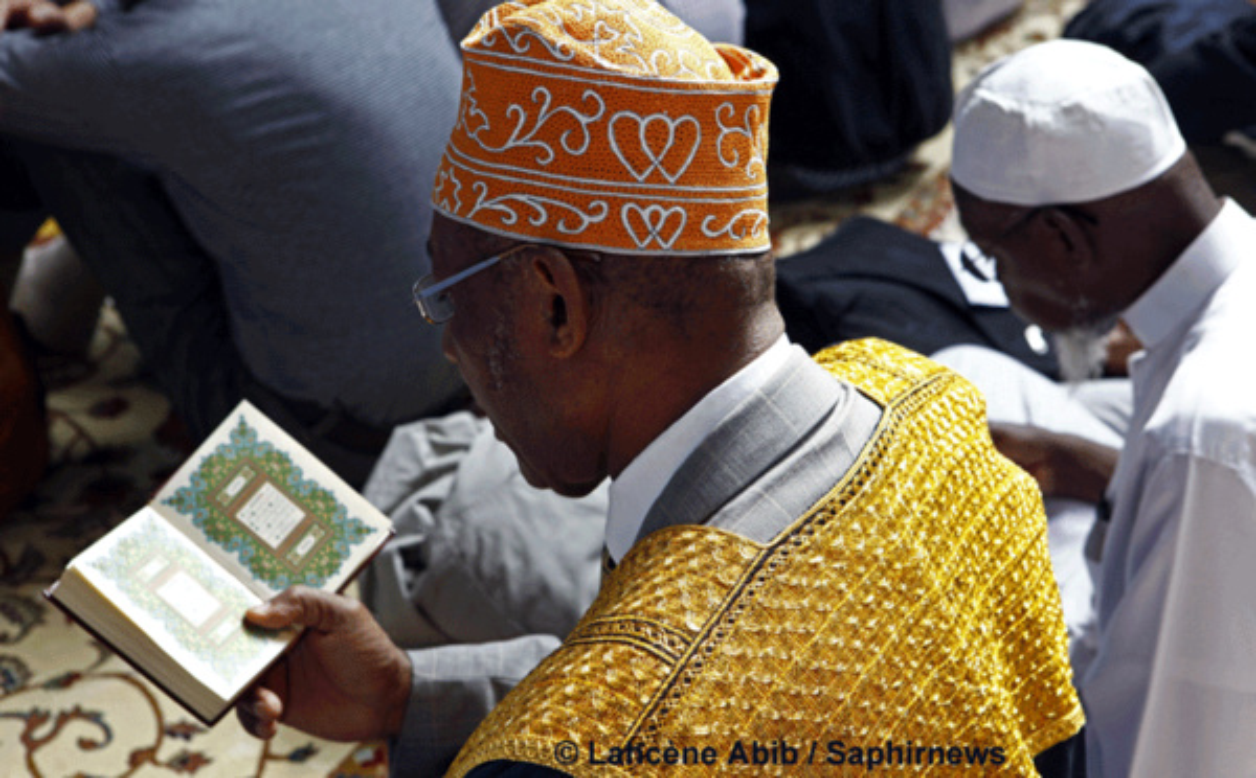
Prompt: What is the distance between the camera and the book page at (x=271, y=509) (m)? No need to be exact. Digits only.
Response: 1.3

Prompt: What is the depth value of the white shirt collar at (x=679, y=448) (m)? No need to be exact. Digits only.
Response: 1.1

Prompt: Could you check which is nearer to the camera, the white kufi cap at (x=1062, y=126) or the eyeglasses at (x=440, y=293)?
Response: eyeglasses

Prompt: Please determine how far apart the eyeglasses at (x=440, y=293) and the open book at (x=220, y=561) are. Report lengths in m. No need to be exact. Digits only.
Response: 0.3

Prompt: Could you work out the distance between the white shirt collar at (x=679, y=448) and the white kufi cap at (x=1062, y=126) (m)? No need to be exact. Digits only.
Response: 0.6

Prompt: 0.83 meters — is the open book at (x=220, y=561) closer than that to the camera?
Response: No

